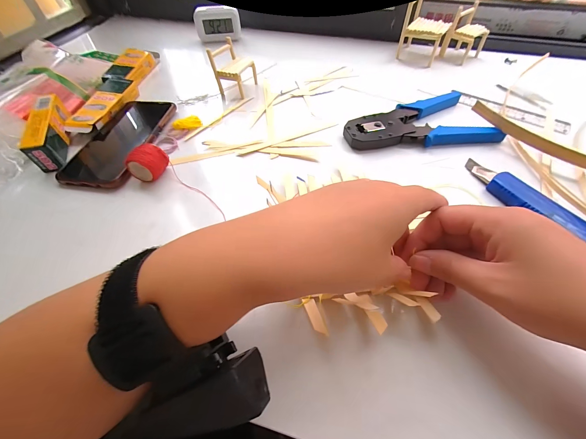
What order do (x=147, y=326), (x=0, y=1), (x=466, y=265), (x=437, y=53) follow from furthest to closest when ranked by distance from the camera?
(x=0, y=1), (x=437, y=53), (x=466, y=265), (x=147, y=326)

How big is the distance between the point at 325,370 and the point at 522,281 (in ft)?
0.438

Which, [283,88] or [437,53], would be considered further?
[437,53]

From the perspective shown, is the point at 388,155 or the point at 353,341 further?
the point at 388,155

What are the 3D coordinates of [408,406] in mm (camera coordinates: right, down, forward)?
(76, 123, 172)

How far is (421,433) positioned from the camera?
16.4 cm

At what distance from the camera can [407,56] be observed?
490 millimetres

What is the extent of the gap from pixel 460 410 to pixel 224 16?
2.143ft

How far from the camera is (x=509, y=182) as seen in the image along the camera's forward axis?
26.9 cm

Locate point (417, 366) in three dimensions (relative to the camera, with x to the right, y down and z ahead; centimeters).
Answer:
(8.8, 10.4, 18.5)

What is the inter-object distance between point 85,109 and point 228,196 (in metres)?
0.255

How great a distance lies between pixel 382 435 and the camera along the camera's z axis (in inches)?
6.49

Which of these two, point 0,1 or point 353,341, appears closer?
point 353,341

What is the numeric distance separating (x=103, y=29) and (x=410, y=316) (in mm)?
841

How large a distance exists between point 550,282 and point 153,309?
20.2 centimetres

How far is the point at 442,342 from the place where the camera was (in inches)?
7.66

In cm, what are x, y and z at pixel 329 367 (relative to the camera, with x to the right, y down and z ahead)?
(2.6, 10.6, 18.7)

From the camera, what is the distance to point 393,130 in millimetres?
323

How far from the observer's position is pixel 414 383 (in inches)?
7.05

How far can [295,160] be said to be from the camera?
12.50 inches

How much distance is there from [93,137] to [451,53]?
602 mm

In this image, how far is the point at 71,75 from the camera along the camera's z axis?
1.229ft

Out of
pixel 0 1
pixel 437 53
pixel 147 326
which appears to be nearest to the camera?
pixel 147 326
